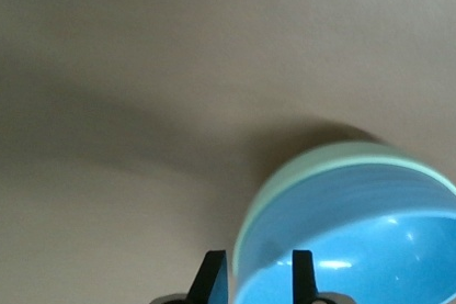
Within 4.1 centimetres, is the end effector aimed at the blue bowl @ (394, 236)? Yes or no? no
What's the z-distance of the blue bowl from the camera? 25.3 centimetres
